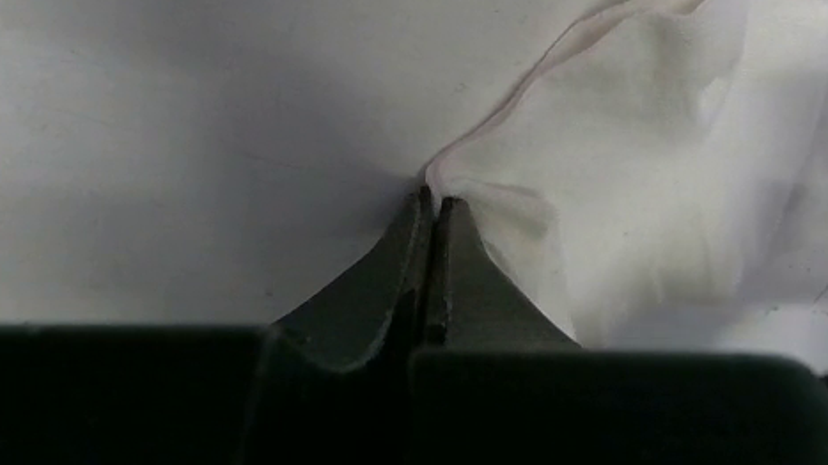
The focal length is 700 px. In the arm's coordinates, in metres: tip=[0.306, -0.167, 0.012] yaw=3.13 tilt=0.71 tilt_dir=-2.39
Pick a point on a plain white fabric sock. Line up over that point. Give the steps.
Plain white fabric sock: pixel (740, 116)
Where the gripper would land: (429, 203)
Offset right in the picture ≈ 0.099 m
Offset up in the picture ≈ 0.001 m
Picture right, in the arm's axes = (cos(yaw), sin(yaw)) = (cos(3.13), sin(3.13)) = (-1.000, 0.012)
Picture up, in the arm's axes = (-sin(yaw), cos(yaw)) = (-0.012, -1.000)
Move = offset right · picture right + offset up · picture up = 0.099 · (-1.000, 0.012) + 0.001 · (-0.012, -1.000) = (-0.099, 0.000) m
Goal = tip + move = (0.306, -0.167) + (-0.099, 0.000) = (0.207, -0.167) m
Distance to move = √((-0.099)² + 0.000²) = 0.099 m
Lined up before the move (within 0.02 m)? 0.099 ≥ 0.02, so no
